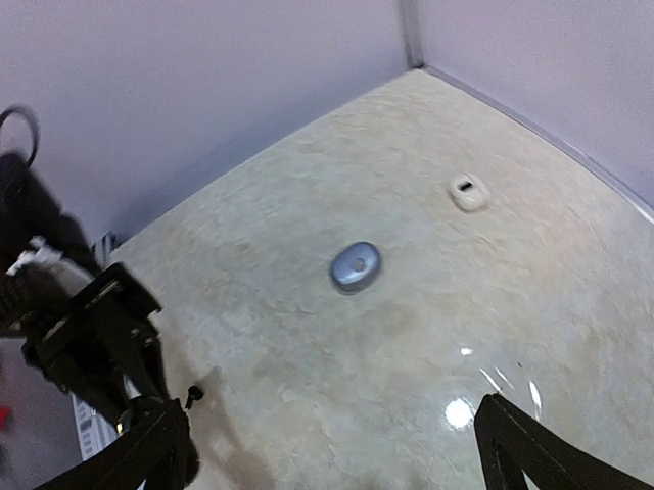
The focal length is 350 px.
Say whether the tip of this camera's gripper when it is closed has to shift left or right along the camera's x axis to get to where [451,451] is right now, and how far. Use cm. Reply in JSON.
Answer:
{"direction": "right", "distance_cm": 11.4}

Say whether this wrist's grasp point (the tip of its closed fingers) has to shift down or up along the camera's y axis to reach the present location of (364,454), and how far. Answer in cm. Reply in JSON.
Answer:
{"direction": "down", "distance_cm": 15.1}

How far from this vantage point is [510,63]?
46.1 cm

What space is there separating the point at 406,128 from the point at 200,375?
47.3 cm

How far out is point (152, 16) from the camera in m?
0.39

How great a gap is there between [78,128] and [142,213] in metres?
0.22

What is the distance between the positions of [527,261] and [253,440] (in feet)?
1.19

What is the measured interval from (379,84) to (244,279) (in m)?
0.51

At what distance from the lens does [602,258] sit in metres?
0.33

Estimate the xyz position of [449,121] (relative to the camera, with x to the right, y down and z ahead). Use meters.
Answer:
(0.197, -0.198, 0.523)

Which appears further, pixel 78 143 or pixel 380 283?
pixel 78 143

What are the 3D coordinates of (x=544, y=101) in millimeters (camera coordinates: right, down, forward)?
(341, -225, 448)

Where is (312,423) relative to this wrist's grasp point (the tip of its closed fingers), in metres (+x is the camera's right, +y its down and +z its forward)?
(-0.018, 0.130, 0.229)

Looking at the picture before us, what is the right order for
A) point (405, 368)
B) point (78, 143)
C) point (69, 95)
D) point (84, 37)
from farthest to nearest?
point (78, 143), point (69, 95), point (84, 37), point (405, 368)

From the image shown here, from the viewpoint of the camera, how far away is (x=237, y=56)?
1.671 ft

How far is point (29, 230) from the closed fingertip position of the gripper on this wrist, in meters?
0.23

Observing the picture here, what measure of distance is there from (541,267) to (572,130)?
9.90 inches

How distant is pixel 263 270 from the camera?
447mm

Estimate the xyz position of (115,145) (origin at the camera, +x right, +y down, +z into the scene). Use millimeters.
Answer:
(-356, -164, 494)

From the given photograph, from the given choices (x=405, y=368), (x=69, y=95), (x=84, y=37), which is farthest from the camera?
(x=69, y=95)

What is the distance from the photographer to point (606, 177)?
0.39 m

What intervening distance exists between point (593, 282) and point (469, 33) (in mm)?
450

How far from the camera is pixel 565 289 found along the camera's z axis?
0.33m

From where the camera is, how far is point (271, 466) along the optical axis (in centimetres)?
30.4

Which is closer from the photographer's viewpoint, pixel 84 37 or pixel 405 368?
pixel 405 368

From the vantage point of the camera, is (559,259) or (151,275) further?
(151,275)

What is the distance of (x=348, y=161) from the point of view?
524 mm
